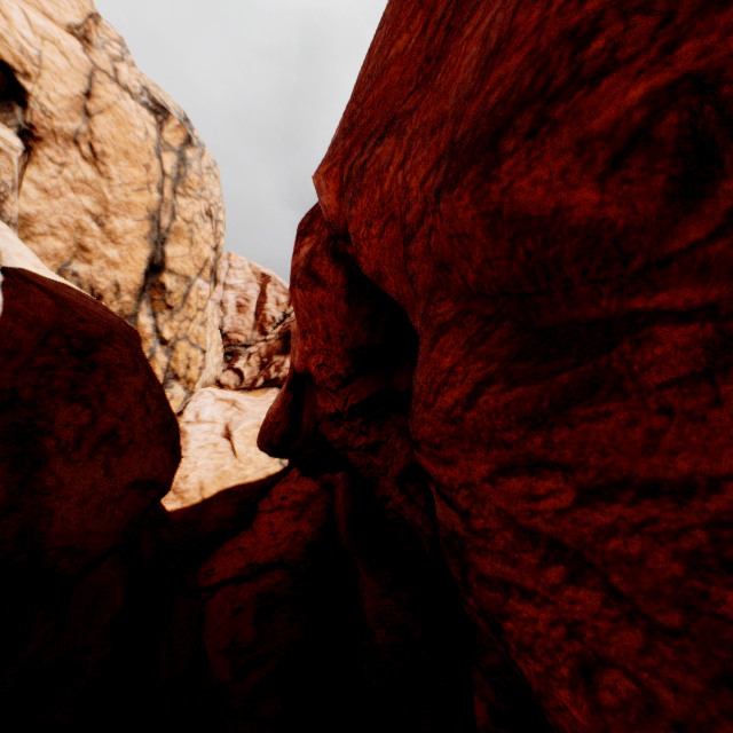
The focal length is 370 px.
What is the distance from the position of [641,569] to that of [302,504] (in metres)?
18.0

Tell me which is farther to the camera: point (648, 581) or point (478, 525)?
point (478, 525)

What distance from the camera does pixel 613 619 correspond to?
81.0 inches

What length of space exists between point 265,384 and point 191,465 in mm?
7902

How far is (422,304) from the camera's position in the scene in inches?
149

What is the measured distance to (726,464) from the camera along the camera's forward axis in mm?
1682

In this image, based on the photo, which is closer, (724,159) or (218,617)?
(724,159)

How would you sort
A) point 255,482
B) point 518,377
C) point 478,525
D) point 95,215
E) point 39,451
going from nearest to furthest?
point 518,377 → point 478,525 → point 39,451 → point 95,215 → point 255,482

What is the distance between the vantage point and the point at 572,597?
2246 mm

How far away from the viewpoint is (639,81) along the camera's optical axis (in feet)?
4.99

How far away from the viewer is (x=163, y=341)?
19.6 meters

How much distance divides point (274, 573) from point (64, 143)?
18.8 metres

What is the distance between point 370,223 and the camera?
386 cm

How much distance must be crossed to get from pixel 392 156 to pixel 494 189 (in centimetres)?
166

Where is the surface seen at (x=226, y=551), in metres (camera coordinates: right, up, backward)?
(-6.48, -8.54, -16.92)

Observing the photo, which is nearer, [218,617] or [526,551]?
[526,551]

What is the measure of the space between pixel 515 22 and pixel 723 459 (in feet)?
8.19

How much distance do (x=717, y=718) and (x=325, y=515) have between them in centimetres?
1727

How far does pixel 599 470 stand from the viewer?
6.99 feet

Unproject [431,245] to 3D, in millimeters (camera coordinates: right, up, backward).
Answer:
(551, 1028, -3119)

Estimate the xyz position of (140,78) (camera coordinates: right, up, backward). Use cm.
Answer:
(-1068, 1359, -1730)

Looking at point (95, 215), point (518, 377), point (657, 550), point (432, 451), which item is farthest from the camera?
point (95, 215)

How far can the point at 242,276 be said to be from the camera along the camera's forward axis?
42.2 m
